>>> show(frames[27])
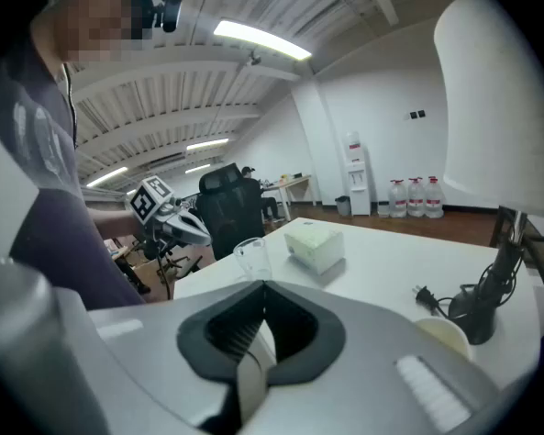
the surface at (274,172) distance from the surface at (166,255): 3.34 m
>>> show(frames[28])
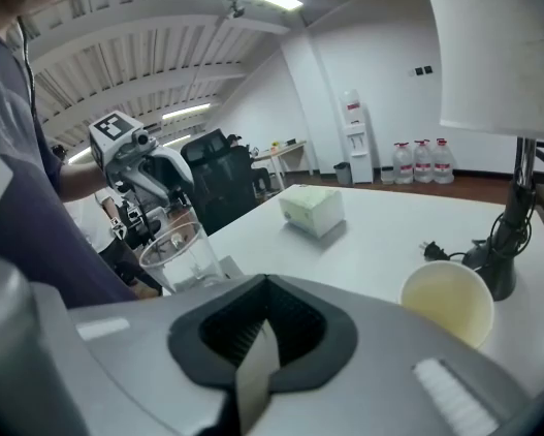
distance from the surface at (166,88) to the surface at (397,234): 3.80 m
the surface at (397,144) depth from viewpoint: 1.61 m
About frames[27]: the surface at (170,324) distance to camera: 0.04 m
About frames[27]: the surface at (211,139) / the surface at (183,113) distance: 1.86 m
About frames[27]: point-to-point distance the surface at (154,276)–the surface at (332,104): 4.57 m
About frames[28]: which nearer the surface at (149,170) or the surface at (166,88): the surface at (149,170)
